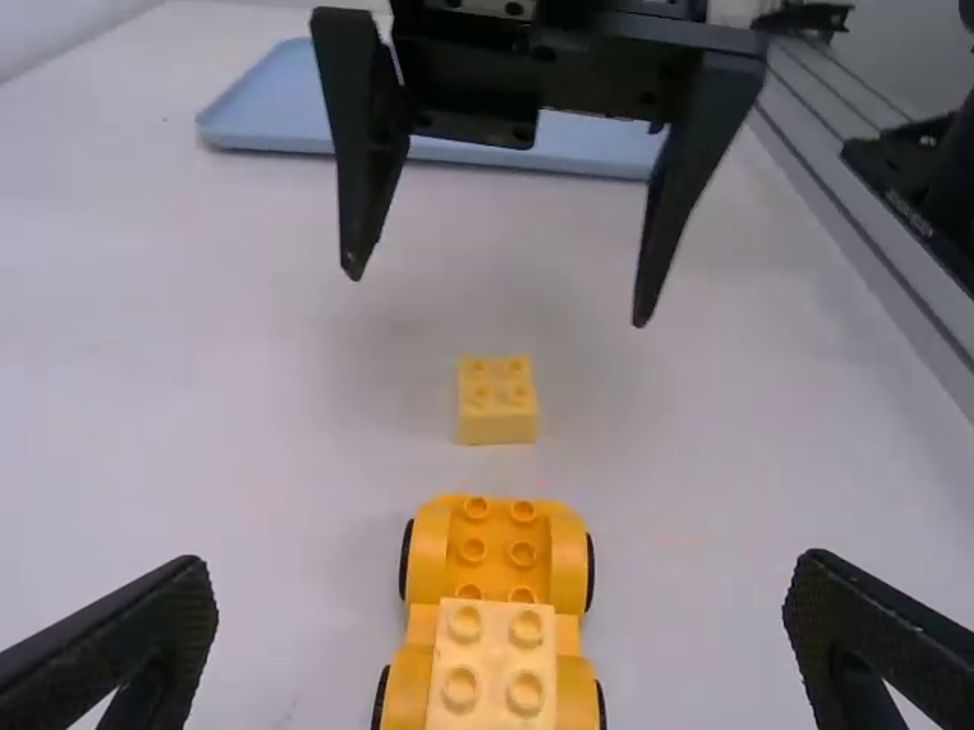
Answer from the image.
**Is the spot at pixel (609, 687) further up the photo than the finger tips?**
no

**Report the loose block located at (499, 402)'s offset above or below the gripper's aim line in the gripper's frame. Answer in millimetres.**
48 down

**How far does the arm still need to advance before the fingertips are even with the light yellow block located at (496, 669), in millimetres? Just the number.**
31

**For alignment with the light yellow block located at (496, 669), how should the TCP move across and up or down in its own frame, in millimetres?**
1 left / 61 down

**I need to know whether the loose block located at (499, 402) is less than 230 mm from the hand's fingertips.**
yes

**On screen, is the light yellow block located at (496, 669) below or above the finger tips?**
below

